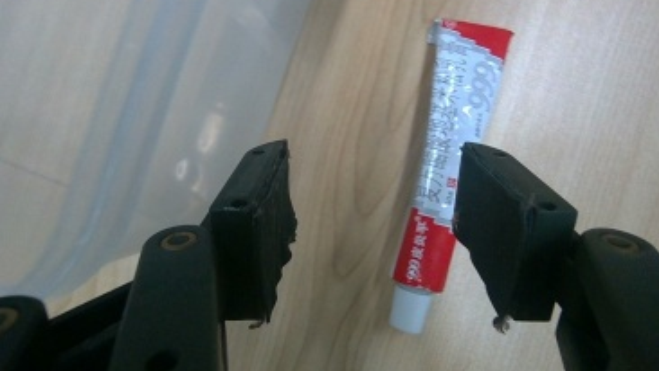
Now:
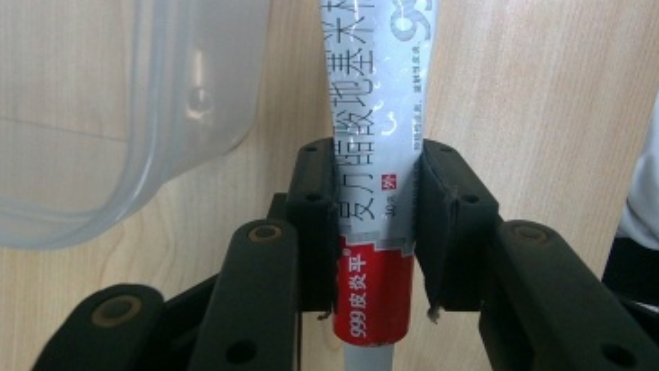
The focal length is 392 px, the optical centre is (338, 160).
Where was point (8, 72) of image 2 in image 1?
[3, 108]
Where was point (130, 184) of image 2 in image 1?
[93, 245]
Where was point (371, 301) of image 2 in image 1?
moved
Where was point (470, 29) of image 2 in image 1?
hidden
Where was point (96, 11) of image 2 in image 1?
[107, 65]
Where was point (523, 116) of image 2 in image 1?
hidden
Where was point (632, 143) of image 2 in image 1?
hidden
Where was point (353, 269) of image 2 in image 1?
moved
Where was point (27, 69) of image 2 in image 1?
[24, 108]
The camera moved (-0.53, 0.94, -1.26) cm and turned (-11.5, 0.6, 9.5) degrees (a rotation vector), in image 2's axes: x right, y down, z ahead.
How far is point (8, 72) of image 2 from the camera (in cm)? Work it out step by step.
Same point in image 1: (3, 108)
Lens distortion: small
Without the rotation = (3, 108) rotated by (11.5, -0.6, -9.5) degrees = (-26, 84)
Parallax in x = -26 - 8 = -34 px
Pixels from centre = -26 - 338 = -364 px
Depth = (focal length × move right - pixels from centre × move ahead) / parallax = (392 × (-0.53) - (-364) × (-1.26)) / (-34) = (-207.76 - 458.64) / (-34) = -666.4 / (-34) = 19.6 cm
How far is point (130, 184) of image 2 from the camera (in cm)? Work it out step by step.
Same point in image 1: (93, 245)
Lens distortion: small
Without the rotation = (93, 245) rotated by (11.5, -0.6, -9.5) degrees = (106, 204)
Parallax in x = 106 - 130 = -24 px
Pixels from centre = 106 - 338 = -232 px
Depth = (focal length × move right - pixels from centre × move ahead) / parallax = (392 × (-0.53) - (-232) × (-1.26)) / (-24) = (-207.76 - 292.32) / (-24) = -500.08 / (-24) = 20.8 cm
